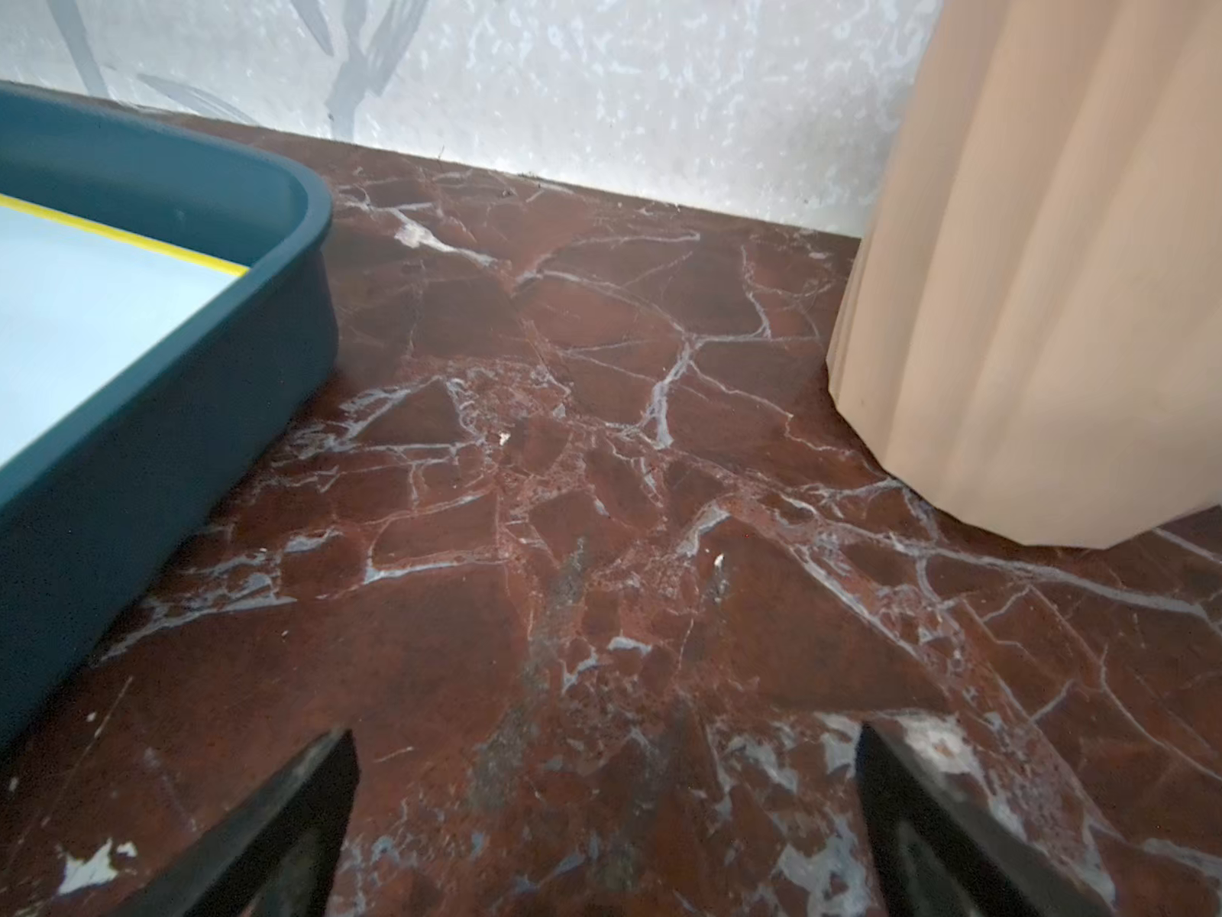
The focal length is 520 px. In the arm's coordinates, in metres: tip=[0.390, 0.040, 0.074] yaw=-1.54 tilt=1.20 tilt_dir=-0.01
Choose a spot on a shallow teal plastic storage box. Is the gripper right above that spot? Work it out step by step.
Shallow teal plastic storage box: at (11, 581)
Going straight down, the gripper lands at: (581, 825)
Error right in the image ≈ -0.136 m
Error up in the image ≈ 0.033 m
Image right, in the arm's axes = (cos(yaw), sin(yaw)) = (cos(-1.54), sin(-1.54)) = (0.031, -1.000)
Image up, in the arm's axes = (-sin(yaw), cos(yaw)) = (1.000, 0.031)
Move = error right × image right + error up × image up = -0.136 × (0.031, -1.000) + 0.033 × (1.000, 0.031) = (0.029, 0.137) m
New position = tip + move = (0.390, 0.040) + (0.029, 0.137) = (0.419, 0.177) m
Length of the move = √(0.029² + 0.137²) = 0.140 m
Lined up (within 0.02 m)? 0.140 ≥ 0.02, so no
